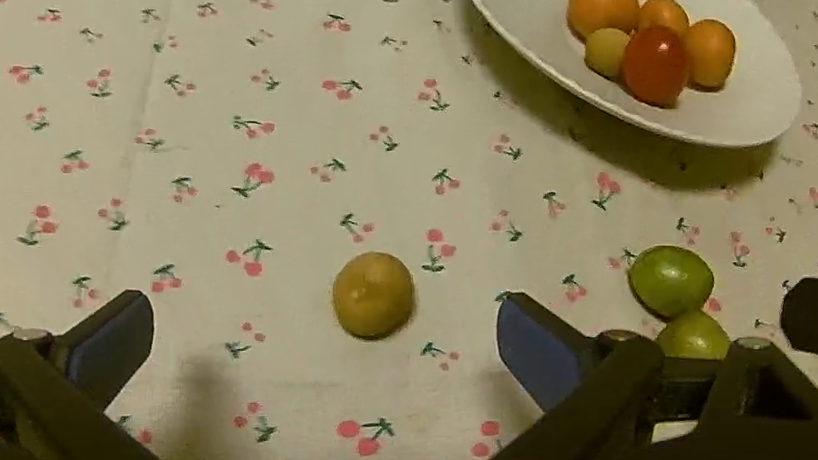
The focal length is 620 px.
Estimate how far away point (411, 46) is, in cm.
30.2
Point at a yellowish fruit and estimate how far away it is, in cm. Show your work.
Location: (373, 293)
Edge pixels: (331, 296), (416, 296)
Apparent span = 416 - 331 = 85 px
True span ≈ 2.8 cm
Depth = focal length × true span / apparent span = 620 × 2.8 / 85 = 20.4 cm
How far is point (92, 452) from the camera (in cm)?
6.5
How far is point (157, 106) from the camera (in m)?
0.266
